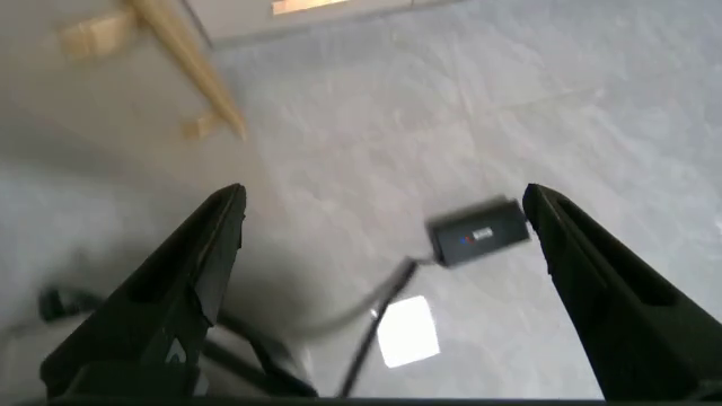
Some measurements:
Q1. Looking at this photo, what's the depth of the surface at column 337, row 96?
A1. 86 centimeters

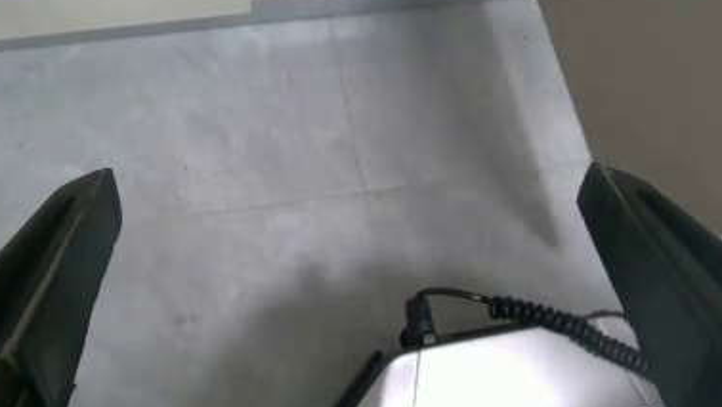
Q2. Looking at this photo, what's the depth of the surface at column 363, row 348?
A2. 80 centimeters

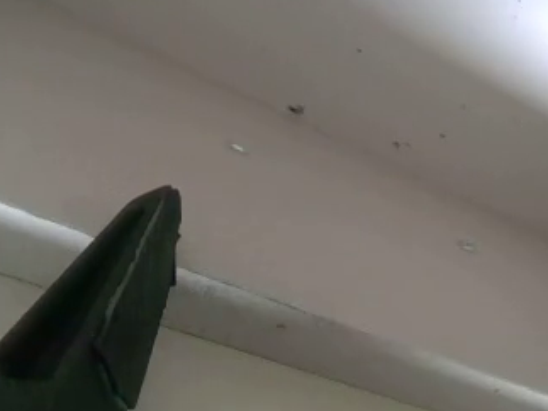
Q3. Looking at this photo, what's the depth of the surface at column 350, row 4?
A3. 23 centimeters

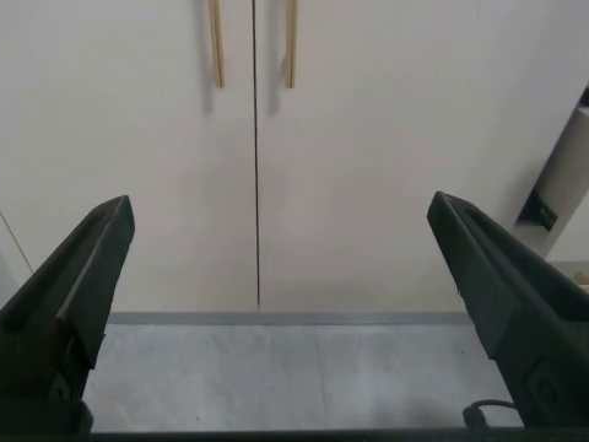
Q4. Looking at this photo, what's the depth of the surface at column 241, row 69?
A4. 47 centimeters

